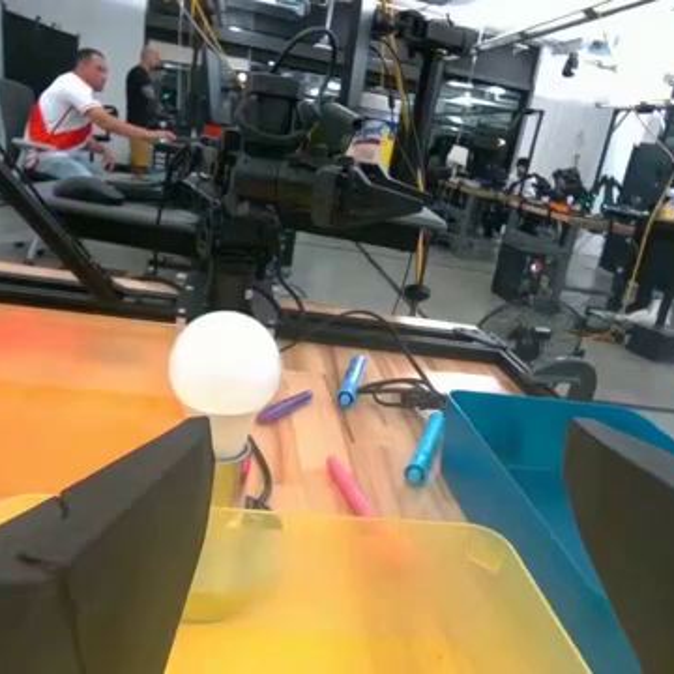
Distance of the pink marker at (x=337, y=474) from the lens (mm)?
472 millimetres
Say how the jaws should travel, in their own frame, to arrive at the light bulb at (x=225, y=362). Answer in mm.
65 millimetres to the left, 60 millimetres down and 184 millimetres forward
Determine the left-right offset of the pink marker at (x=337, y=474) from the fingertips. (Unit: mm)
9 millimetres to the left
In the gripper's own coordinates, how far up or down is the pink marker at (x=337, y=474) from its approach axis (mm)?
206 millimetres down
